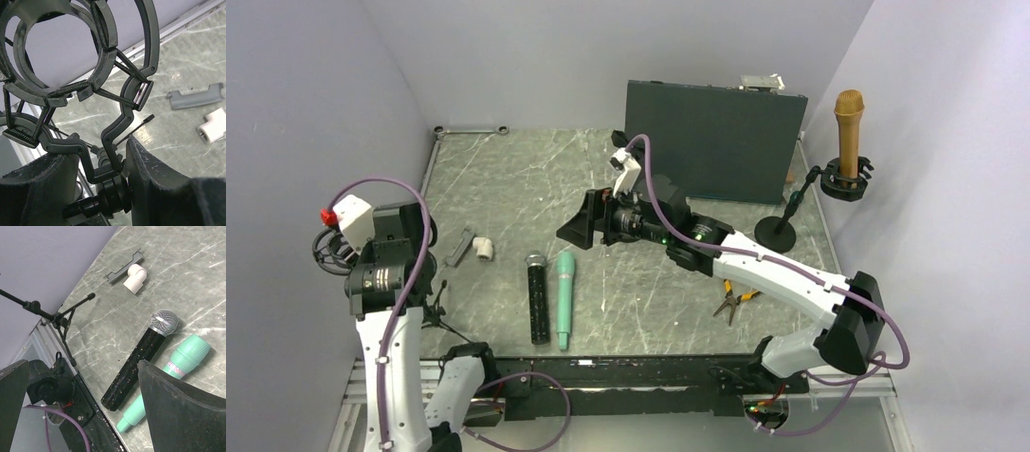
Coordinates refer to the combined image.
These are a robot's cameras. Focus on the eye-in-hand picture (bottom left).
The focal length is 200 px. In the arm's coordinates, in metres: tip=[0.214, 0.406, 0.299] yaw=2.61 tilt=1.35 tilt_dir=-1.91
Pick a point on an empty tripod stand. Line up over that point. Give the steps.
Empty tripod stand: at (33, 306)
Going straight down, the gripper lands at: (195, 400)
Gap right in the picture ~ -0.244 m
Gap up in the picture ~ 0.200 m
Picture right, in the arm's axes = (cos(yaw), sin(yaw)) = (cos(2.61), sin(2.61)) = (-0.862, 0.507)
Picture up, in the arm's axes = (-sin(yaw), cos(yaw)) = (-0.507, -0.862)
Move = gap right * picture right + gap up * picture up = -0.244 * (-0.862, 0.507) + 0.200 * (-0.507, -0.862) = (0.109, -0.296) m
Target = tip + move = (0.214, 0.406) + (0.109, -0.296) = (0.323, 0.110) m
Distance to move = sqrt(0.109**2 + (-0.296)**2) = 0.315 m
Already lined up (within 0.02 m)? 0.315 >= 0.02, so no
